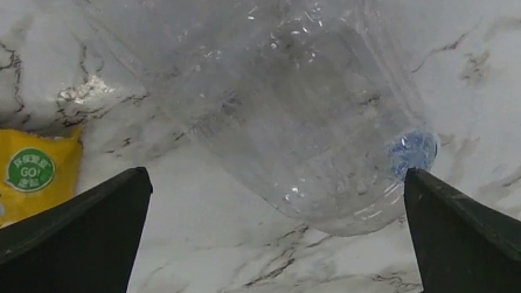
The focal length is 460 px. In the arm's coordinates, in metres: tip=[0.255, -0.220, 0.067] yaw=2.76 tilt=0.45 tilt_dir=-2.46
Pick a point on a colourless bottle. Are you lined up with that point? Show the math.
Colourless bottle: pixel (245, 60)
Going straight down, the gripper lands at: (251, 110)
Offset right in the picture ≈ -0.002 m
Offset up in the picture ≈ 0.023 m
Picture right, in the arm's axes = (cos(yaw), sin(yaw)) = (cos(2.76), sin(2.76)) = (-0.928, 0.372)
Picture up, in the arm's axes = (-sin(yaw), cos(yaw)) = (-0.372, -0.928)
Move = offset right × picture right + offset up × picture up = -0.002 × (-0.928, 0.372) + 0.023 × (-0.372, -0.928) = (-0.007, -0.022) m
Goal = tip + move = (0.255, -0.220) + (-0.007, -0.022) = (0.248, -0.242) m
Distance to move = √((-0.007)² + (-0.022)²) = 0.023 m
Lined up (within 0.02 m)? 0.023 ≥ 0.02, so no
